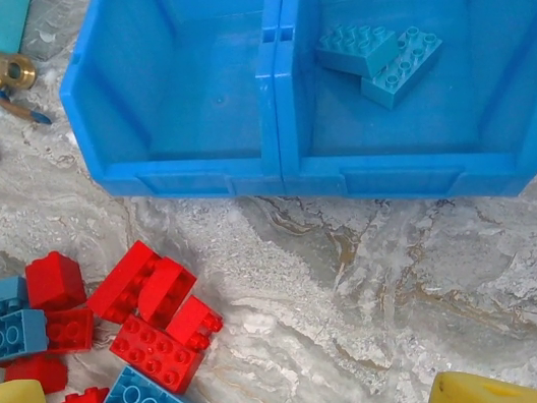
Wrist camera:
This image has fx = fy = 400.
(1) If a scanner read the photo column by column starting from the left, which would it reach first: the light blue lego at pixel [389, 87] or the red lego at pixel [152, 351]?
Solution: the red lego
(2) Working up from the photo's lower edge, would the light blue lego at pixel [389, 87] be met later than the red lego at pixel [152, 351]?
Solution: yes
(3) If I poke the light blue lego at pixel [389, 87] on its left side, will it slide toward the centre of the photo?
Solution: no
